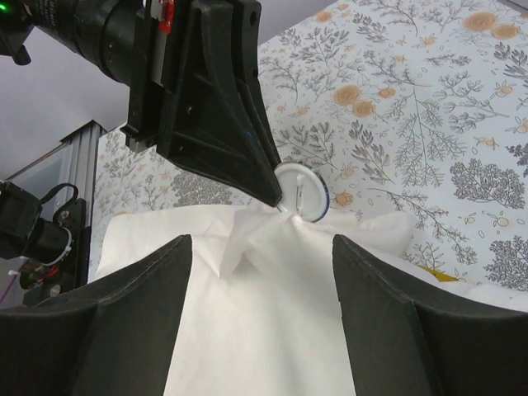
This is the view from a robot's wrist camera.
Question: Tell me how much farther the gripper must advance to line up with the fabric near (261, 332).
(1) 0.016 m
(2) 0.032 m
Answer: (2) 0.032 m

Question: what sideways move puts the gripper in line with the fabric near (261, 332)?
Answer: Left by 0.002 m

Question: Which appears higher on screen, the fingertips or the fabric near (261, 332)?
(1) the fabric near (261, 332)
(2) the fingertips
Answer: (2) the fingertips

